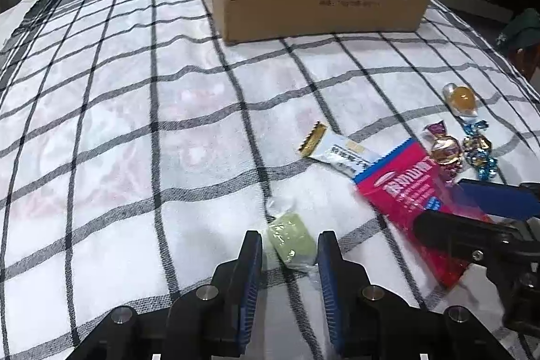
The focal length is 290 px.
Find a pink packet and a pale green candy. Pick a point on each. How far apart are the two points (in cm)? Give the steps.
Pink packet: at (402, 183), depth ≈ 14.6 cm
Pale green candy: at (291, 240), depth ≈ 12.9 cm
Difference in the image plane ≈ 6.5 cm
Depth difference = 14.6 − 12.9 = 1.7 cm
Total distance = √(difference in the image plane² + depth difference²) = √(6.5² + 1.7²) = 6.7 cm
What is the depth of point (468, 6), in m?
2.129
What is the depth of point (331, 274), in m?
0.089
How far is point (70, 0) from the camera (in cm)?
30.7
